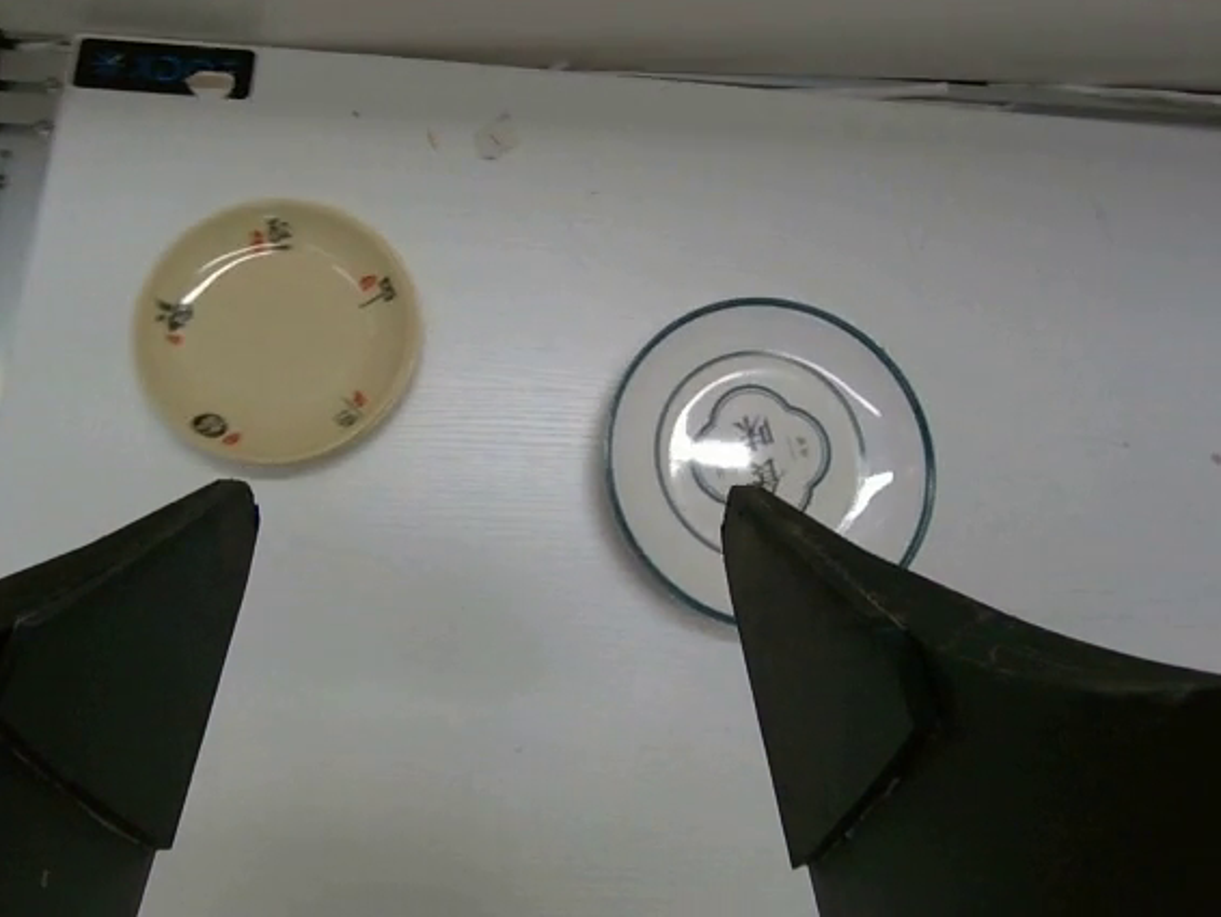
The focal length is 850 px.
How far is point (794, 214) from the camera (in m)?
0.515
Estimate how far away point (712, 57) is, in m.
0.528
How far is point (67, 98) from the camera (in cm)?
51.4
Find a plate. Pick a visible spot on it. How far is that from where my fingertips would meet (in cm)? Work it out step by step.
Where the fingertips would meet: at (484, 503), depth ≈ 14.9 cm
Plate: at (758, 389), depth ≈ 49.0 cm
Forward = object depth − fingertip depth = 49.0 − 14.9 = 34.1 cm
Right of the fingertips ≈ 14.6 cm
Down from the fingertips ≈ -2.7 cm
Distance = √(forward² + right² + down²) = √(34.1² + 14.6² + (-2.7)²) = 37.2 cm
